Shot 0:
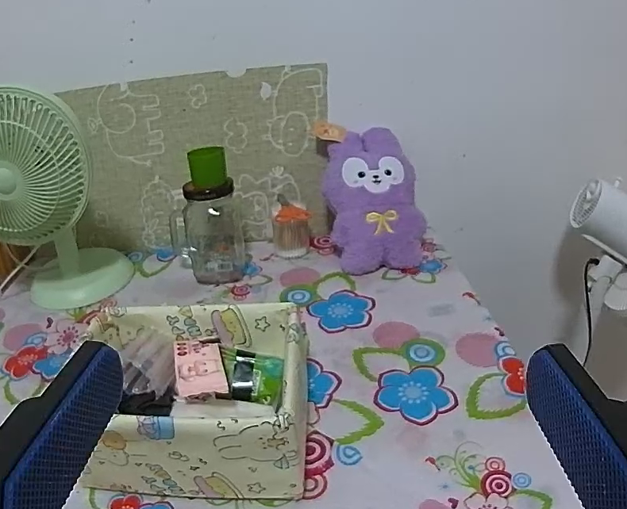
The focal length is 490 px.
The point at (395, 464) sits 0.38 m from the camera.
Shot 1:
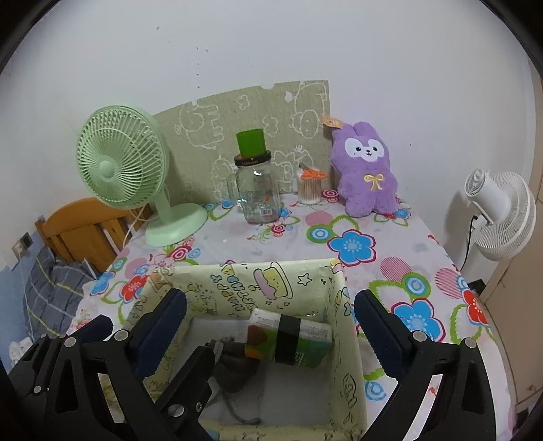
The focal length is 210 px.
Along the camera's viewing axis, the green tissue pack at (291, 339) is 0.16 m out.
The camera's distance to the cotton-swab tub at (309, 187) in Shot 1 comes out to 0.45 m.
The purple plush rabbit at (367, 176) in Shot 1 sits 0.37 m from the camera.
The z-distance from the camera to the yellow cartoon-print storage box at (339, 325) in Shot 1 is 0.14 m.
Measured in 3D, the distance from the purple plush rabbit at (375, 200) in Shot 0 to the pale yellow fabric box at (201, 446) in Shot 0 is 0.45 m.
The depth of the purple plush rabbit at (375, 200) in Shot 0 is 0.68 m.
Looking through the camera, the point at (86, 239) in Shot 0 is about 0.80 m away.
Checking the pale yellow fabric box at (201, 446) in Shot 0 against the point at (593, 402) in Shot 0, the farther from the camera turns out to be the pale yellow fabric box at (201, 446) in Shot 0.
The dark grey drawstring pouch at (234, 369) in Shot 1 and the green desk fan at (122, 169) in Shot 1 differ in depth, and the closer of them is the dark grey drawstring pouch.
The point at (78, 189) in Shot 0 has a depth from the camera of 0.56 m.
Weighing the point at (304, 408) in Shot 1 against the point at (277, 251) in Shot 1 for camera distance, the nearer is the point at (304, 408) in Shot 1.
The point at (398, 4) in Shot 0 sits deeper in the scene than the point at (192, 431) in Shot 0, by 0.36 m.
